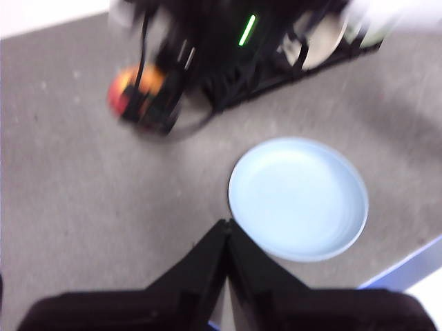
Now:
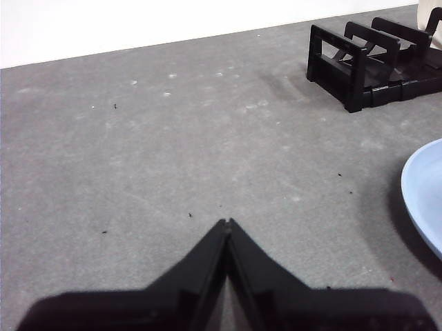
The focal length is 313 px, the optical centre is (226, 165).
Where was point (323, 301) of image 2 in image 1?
on the gripper
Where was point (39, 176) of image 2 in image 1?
[1, 197]
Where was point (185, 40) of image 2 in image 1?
[79, 17]
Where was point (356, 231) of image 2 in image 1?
[208, 210]
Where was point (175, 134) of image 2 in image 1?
[94, 146]
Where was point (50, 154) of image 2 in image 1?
[1, 175]
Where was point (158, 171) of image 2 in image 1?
[88, 182]
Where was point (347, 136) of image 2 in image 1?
[211, 138]
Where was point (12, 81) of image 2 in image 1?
out of view
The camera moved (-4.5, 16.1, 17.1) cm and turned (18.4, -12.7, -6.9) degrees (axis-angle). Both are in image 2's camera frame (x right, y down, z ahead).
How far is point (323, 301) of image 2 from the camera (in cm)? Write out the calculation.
Match in image 1: it moves with the camera, so can't triangulate
Depth by eye ≈ 5.4 cm
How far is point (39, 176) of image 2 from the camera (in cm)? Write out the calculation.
Match in image 1: (1, 197)
Lens distortion: small
Corrected for the turn = (1, 197) rotated by (-18.4, 12.7, 6.9) degrees = (74, 272)
Disparity in y = 272 - 176 = 96 px
Pixels from centre = 272 - 165 = 107 px
Depth = (focal length × move down - pixels from centre × move ahead) / disparity = (313 × 16.1 - 107 × 17.1) / 96 = (5039.3 - 1829.7) / 96 = 3209.6 / 96 = 33.4 cm
